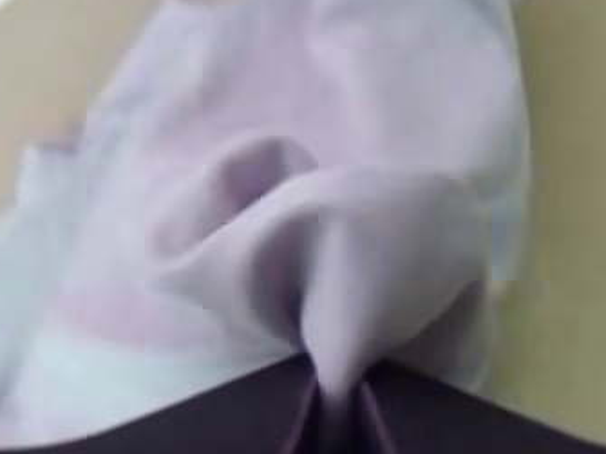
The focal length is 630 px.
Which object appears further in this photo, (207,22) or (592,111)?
(207,22)

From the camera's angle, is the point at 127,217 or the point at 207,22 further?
the point at 207,22

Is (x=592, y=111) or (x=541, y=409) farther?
(x=592, y=111)

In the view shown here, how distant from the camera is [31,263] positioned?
0.28m

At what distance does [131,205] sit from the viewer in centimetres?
28.5

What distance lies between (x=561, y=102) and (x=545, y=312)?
114mm

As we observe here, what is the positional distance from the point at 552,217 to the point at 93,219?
0.21 m

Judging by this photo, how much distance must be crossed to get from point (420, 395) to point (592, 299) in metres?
0.20

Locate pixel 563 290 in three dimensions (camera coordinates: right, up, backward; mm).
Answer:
(109, -27, -246)

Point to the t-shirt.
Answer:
(357, 100)

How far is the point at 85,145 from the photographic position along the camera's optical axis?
30.8 centimetres

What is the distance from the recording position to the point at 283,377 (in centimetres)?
8.8

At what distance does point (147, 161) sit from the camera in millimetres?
295

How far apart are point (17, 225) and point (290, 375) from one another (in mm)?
244

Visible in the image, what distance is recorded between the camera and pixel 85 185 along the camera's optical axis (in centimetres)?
29.6

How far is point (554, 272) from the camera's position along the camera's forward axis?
0.25 meters

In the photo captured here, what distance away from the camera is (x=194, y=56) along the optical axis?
0.32 m

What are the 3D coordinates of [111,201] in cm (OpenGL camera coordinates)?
(-9.1, 1.1, -28.8)
